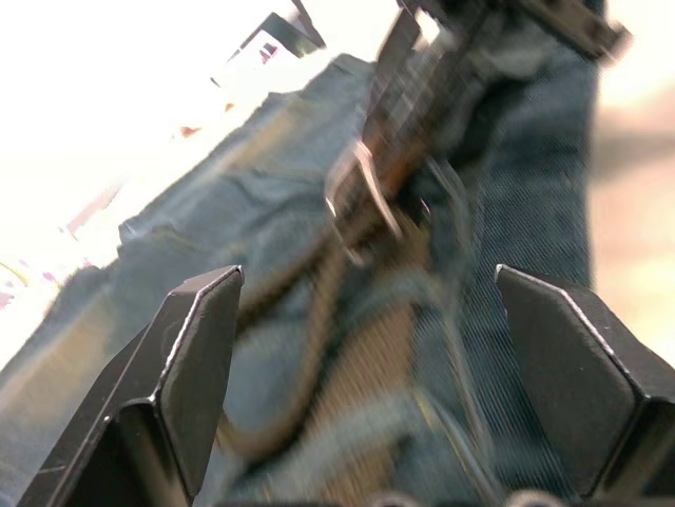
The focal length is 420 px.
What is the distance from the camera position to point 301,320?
18.2 centimetres

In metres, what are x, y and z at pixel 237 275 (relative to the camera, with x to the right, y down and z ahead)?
(-0.024, 0.005, 0.099)

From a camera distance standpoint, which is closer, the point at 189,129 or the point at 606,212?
the point at 606,212

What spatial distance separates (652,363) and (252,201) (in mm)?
275

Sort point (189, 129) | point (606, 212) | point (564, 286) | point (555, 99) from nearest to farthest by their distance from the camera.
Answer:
1. point (564, 286)
2. point (606, 212)
3. point (555, 99)
4. point (189, 129)

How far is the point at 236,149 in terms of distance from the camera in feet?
1.542

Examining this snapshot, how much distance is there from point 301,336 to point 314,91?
355 mm

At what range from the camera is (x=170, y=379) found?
0.062 meters

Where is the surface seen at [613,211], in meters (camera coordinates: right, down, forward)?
(0.102, -0.015, 0.151)

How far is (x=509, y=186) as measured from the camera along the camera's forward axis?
6.68 inches

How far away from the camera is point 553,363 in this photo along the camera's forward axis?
7.8cm

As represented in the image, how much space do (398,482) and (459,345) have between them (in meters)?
0.044

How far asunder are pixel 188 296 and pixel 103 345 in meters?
0.239

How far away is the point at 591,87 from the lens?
19.4cm

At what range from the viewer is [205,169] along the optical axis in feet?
1.605

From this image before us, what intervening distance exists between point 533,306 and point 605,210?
0.094m

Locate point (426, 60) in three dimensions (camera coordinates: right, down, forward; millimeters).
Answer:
(33, -71, 151)

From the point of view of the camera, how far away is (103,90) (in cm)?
83.3

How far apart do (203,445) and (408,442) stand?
66 millimetres

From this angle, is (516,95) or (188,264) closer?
(516,95)

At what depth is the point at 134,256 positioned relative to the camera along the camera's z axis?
1.106 feet

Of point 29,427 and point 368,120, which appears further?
point 29,427

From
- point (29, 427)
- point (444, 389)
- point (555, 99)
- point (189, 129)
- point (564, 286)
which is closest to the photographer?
point (564, 286)
